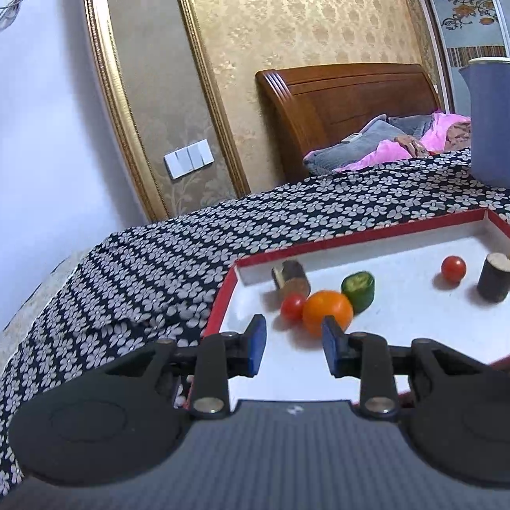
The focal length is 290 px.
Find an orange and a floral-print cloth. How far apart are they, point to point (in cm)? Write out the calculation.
Orange: at (324, 303), depth ≈ 24.4 cm
Floral-print cloth: at (150, 282), depth ≈ 42.6 cm
Difference across the image ≈ 25.5 cm
Depth difference = 42.6 - 24.4 = 18.2 cm
Distance = √(difference across the image² + depth difference²) = √(25.5² + 18.2²) = 31.3 cm
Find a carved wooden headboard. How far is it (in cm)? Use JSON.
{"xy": [320, 105], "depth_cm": 125.0}
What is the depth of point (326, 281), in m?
0.315
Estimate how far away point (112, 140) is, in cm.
81.4
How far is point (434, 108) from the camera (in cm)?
204.9
